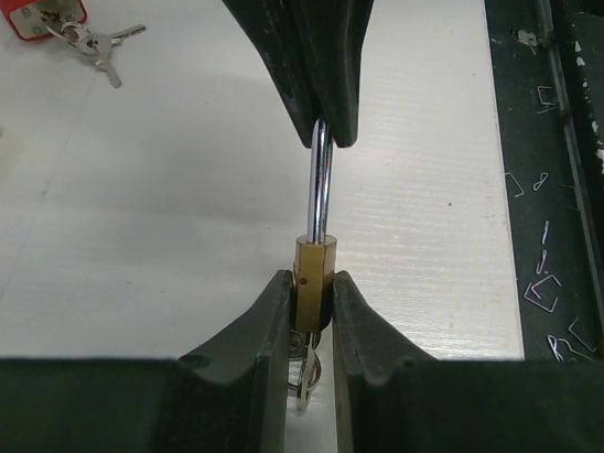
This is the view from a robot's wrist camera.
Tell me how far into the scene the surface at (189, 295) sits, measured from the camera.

160 mm.

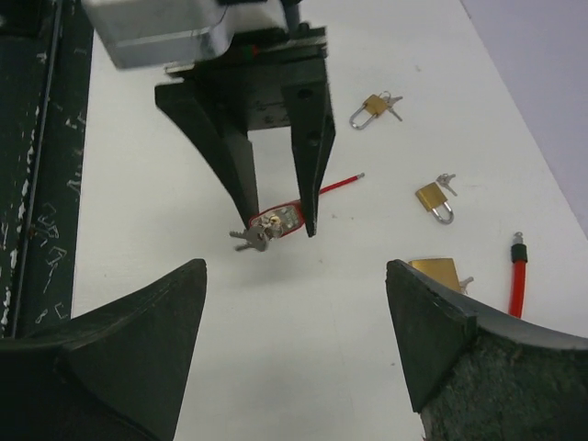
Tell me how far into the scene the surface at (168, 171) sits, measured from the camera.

386 mm.

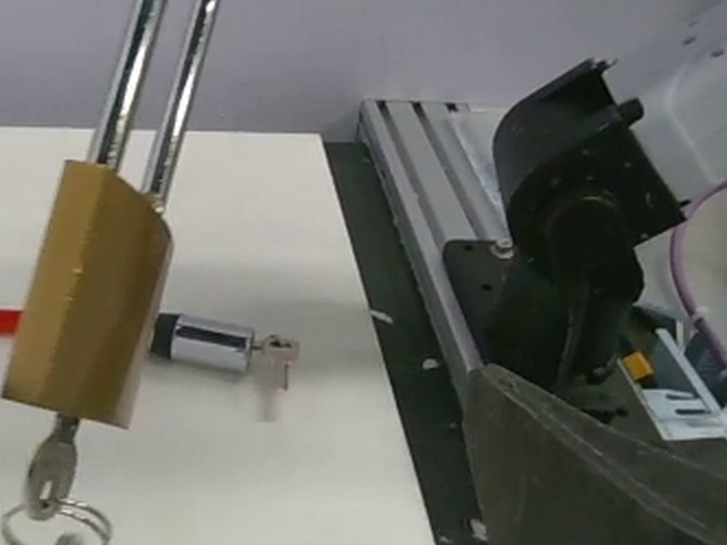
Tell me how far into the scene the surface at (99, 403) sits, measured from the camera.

148 mm.

